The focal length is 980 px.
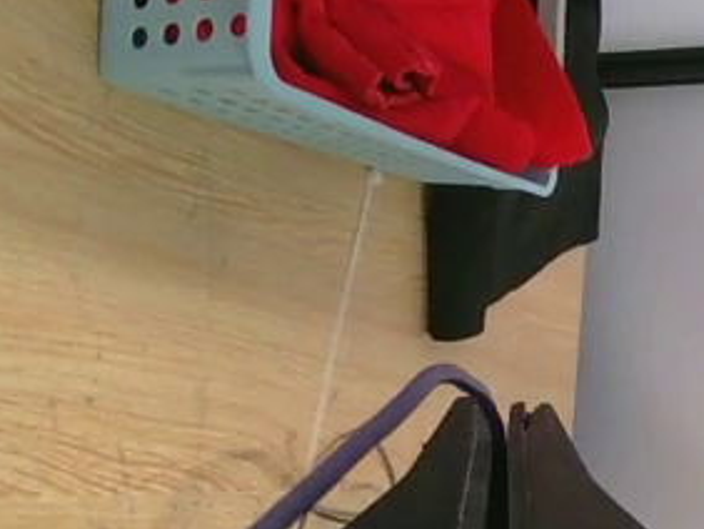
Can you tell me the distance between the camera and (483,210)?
0.612m

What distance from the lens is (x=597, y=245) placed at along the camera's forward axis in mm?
966

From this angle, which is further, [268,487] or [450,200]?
[450,200]

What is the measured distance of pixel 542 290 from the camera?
0.805 m

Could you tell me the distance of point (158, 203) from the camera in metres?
0.414

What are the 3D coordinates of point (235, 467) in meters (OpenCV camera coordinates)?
(-0.052, 0.094, 0.458)

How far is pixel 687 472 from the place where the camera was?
881 millimetres

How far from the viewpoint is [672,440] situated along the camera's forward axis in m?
0.894

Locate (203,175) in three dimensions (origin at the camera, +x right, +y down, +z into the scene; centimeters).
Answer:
(-6.2, -3.8, 43.6)

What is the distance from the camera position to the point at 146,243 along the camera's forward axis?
407 millimetres

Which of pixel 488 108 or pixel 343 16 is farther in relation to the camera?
pixel 488 108

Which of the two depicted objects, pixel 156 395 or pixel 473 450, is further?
pixel 156 395

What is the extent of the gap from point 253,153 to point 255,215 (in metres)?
0.029

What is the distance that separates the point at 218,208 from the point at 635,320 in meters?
0.598

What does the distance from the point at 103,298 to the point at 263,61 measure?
4.52 inches

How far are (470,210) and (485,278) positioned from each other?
0.045 meters

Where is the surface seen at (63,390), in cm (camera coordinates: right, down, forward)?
(-10.3, 4.6, 37.1)

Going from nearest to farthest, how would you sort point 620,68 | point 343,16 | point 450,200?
1. point 343,16
2. point 450,200
3. point 620,68

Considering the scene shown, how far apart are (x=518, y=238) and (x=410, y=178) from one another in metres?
0.150

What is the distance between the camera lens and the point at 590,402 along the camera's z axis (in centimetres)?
94.0

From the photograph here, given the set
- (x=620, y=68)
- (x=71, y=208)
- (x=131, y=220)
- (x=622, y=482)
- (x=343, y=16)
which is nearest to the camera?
(x=71, y=208)

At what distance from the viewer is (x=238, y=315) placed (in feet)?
1.500

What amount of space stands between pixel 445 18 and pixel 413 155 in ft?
0.280
